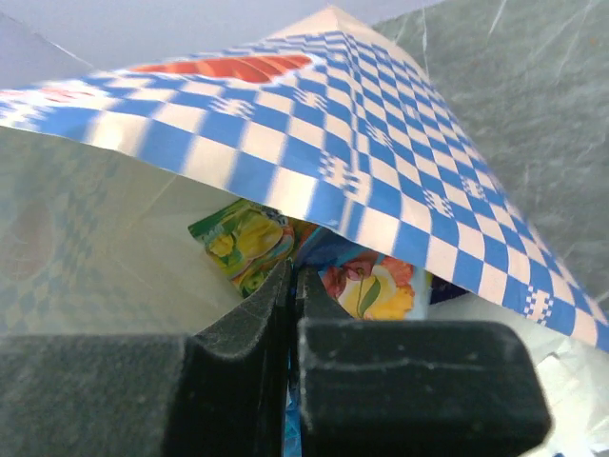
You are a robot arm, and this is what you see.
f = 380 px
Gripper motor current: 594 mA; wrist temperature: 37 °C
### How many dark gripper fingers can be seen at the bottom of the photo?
Two fingers

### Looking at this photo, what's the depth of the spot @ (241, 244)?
roughly 37.5 centimetres

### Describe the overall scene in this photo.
A dark gripper reaches into an open container or bag with a pale interior and a blue-and-white checkered rim. Inside are colourful items with yellow, green and red printing. A grey surface is visible at the upper right.

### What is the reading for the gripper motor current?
594 mA

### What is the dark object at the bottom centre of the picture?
It is the robot's or hand-held device's own gripper, with its two fingers close together.

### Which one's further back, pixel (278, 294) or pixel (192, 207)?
pixel (192, 207)

